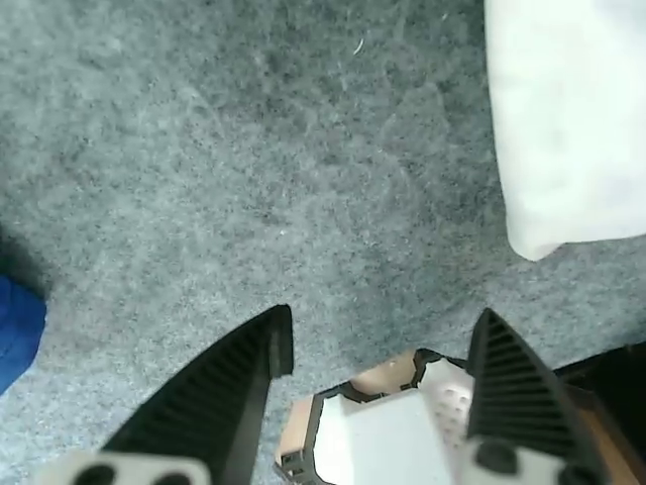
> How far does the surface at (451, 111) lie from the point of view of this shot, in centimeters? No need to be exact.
That's 15cm.
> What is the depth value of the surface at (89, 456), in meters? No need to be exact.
Somewhere near 0.07m.
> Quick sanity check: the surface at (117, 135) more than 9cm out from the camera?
Yes.
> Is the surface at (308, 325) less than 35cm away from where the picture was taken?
Yes.
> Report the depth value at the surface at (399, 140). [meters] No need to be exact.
Around 0.16m.
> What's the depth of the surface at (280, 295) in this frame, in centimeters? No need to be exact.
Depth: 19cm.
